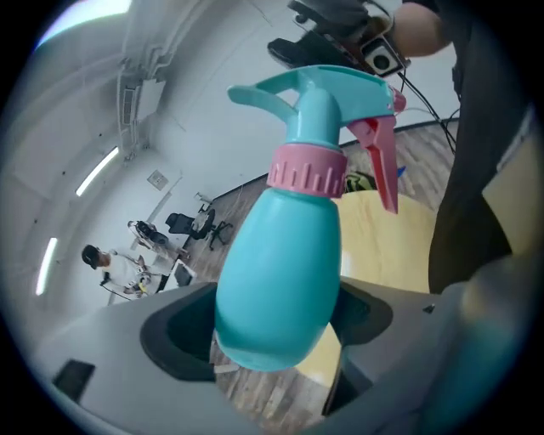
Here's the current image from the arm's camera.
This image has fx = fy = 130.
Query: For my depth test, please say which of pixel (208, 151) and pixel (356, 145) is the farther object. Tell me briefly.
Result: Looks like pixel (208, 151).
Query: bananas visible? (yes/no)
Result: no
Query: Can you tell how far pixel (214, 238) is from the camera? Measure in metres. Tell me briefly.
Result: Looks like 2.68 m.
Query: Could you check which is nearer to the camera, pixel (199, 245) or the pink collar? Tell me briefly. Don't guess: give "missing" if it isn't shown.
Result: The nearer one is the pink collar.
